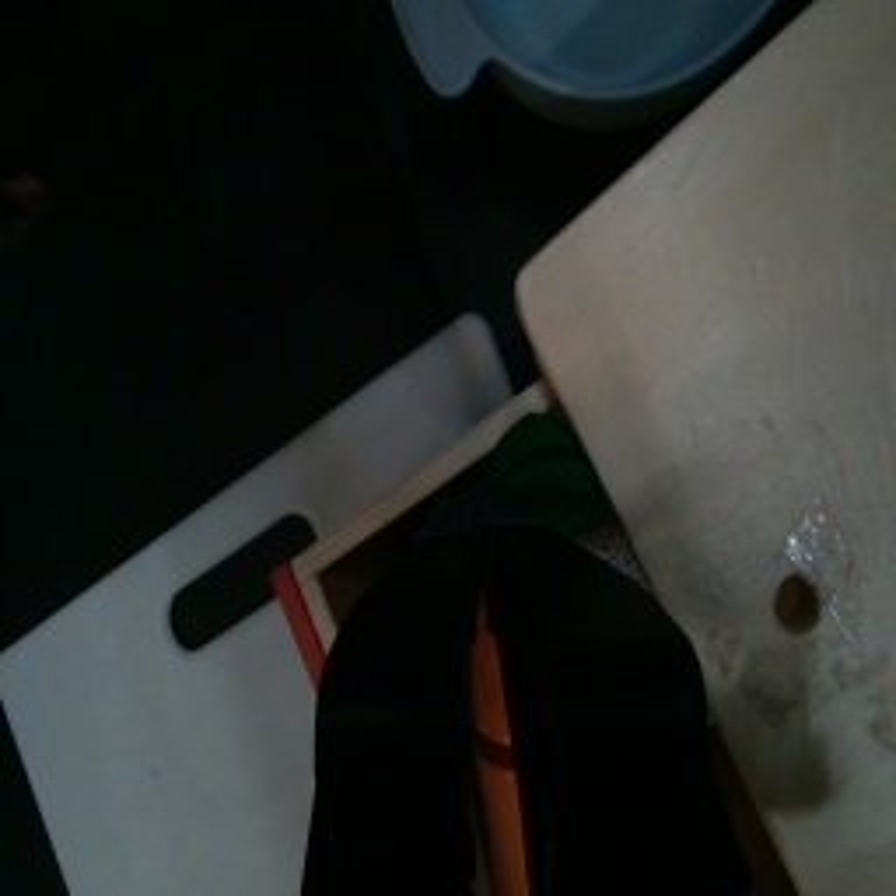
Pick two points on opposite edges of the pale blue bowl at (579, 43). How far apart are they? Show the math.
Physical size ≈ 9.6 cm
Edges: (418, 64), (722, 64)
Apparent size = 722 − 418 = 304 px
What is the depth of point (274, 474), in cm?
24.3
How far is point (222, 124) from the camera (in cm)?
25.0
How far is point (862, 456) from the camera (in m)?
0.108
